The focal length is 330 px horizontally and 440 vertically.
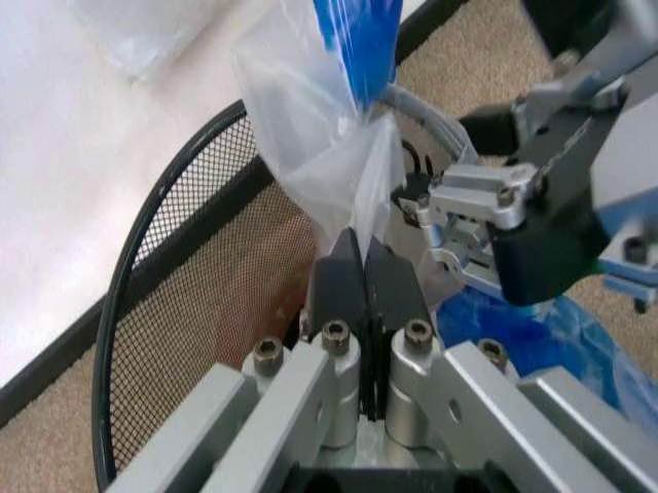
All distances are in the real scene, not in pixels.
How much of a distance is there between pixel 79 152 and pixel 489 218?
37.6 cm

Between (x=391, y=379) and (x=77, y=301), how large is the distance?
49.5 cm

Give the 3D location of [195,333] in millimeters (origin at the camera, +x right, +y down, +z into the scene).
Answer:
(-189, 92, 480)

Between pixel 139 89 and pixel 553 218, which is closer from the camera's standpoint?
pixel 553 218

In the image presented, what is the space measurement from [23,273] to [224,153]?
247 mm

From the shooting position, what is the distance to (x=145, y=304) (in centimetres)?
51.0

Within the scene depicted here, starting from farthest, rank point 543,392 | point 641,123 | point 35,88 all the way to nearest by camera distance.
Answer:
1. point 35,88
2. point 641,123
3. point 543,392

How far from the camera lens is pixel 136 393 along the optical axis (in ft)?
1.557

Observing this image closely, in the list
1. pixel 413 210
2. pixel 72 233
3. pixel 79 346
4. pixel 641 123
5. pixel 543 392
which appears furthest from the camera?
pixel 79 346

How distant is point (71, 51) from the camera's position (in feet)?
0.911

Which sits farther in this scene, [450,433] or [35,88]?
[35,88]

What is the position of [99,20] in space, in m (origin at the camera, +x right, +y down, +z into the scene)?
(-0.178, -0.134, 0.259)

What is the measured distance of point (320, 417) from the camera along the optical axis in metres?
0.079

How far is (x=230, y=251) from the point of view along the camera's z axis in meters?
0.503

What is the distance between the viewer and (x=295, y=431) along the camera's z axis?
0.066m

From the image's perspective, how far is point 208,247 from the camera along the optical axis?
0.513 meters

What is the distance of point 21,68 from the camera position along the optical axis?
0.266 m

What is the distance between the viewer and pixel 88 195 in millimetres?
363

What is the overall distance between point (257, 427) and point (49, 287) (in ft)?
1.543

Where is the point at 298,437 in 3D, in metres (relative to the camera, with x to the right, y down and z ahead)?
(-0.006, 0.029, 0.068)

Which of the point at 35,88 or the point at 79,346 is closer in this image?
the point at 35,88

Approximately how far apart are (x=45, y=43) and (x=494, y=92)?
513 mm

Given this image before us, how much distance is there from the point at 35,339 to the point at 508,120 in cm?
57.0
